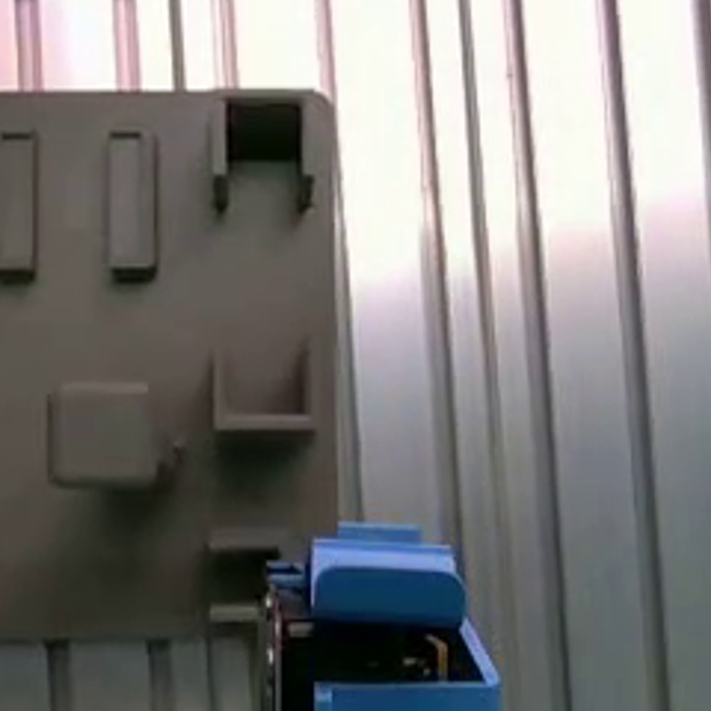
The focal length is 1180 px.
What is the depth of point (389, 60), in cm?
47.7
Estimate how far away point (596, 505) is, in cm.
47.2
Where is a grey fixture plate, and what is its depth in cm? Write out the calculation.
Location: (75, 288)
Edge pixels: (72, 96), (72, 638)
Size in pixels = 638 − 96 = 542 px
Physical size ≈ 21.3 cm
Distance = focal length × physical size / size in pixels = 1180 × 21.3 / 542 = 46.4 cm
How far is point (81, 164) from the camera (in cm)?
46.0
